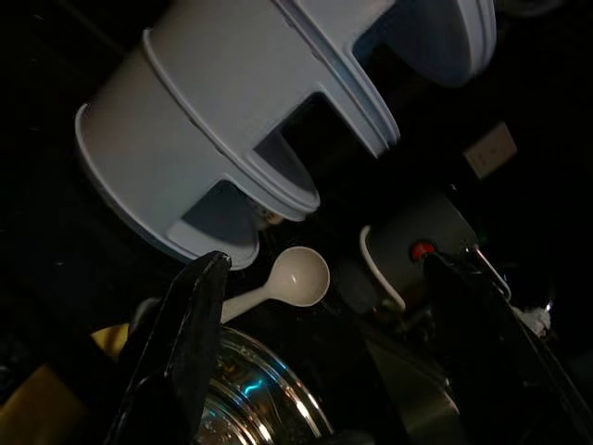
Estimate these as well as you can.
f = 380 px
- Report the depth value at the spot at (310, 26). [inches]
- 10.3 in
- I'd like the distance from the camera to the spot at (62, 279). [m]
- 0.248 m
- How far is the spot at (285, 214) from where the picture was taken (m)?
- 0.358 m
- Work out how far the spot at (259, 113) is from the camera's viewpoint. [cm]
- 28.4 cm
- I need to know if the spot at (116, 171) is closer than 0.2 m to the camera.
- no
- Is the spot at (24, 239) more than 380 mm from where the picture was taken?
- no
